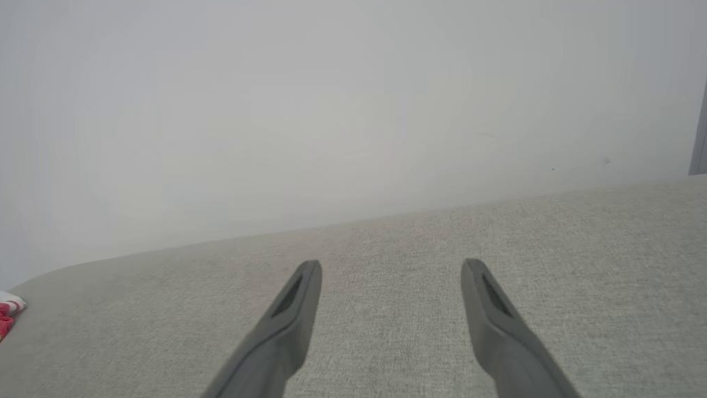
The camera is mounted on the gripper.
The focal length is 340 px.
**Which is farther out, the spot at (91, 322) or the pale wall at pixel (287, 99)?
Options: the spot at (91, 322) | the pale wall at pixel (287, 99)**
the pale wall at pixel (287, 99)

**Which is farther out, the spot at (662, 261) or the spot at (676, 143)?
Options: the spot at (662, 261) | the spot at (676, 143)**
the spot at (676, 143)

**Which is farther out, the spot at (57, 213) or the spot at (660, 362)?
Options: the spot at (660, 362) | the spot at (57, 213)**
the spot at (57, 213)

**Which is farther out, the spot at (403, 356) or the spot at (294, 246)?
Options: the spot at (294, 246) | the spot at (403, 356)**
the spot at (294, 246)

